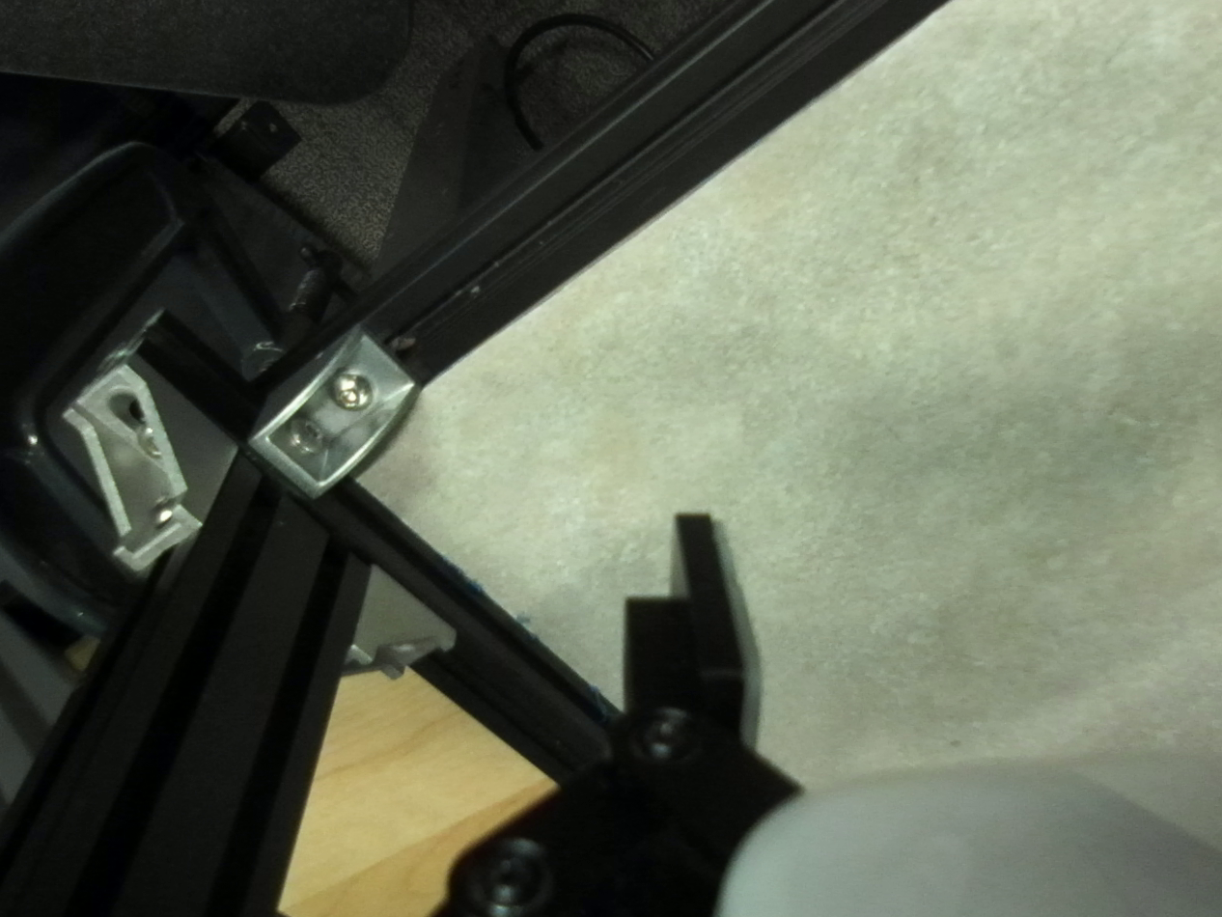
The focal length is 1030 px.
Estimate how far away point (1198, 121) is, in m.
0.197
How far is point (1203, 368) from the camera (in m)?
0.231
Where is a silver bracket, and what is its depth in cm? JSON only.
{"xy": [335, 406], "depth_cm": 22.6}
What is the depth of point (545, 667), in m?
0.273
